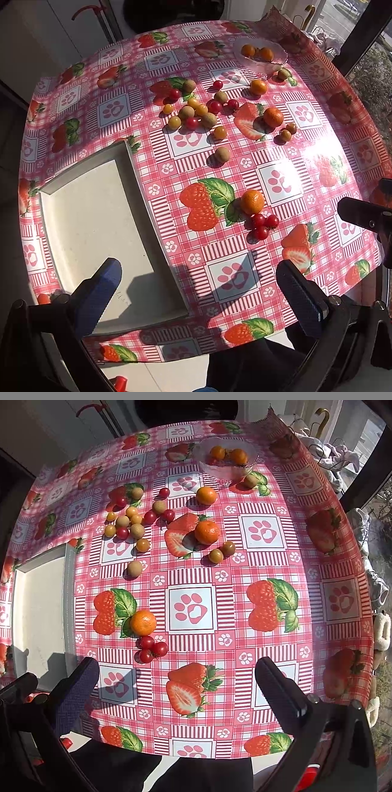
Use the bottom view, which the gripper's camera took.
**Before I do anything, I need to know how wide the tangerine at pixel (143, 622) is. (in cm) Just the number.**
3.8

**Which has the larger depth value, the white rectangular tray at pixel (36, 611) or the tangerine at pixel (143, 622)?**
white rectangular tray

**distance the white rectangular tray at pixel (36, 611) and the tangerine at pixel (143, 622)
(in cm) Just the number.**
29.1

